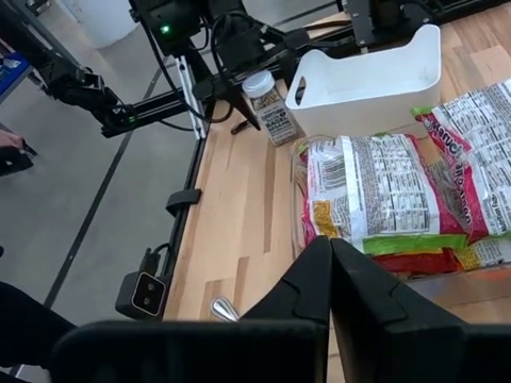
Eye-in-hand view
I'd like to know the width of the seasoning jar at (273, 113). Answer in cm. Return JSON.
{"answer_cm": 4.2}

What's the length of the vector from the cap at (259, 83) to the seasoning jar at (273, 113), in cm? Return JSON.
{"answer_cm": 4.6}

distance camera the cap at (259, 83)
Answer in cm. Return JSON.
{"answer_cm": 46.5}

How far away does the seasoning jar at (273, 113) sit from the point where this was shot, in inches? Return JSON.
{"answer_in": 19.3}

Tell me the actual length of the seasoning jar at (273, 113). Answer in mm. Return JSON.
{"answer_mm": 109}

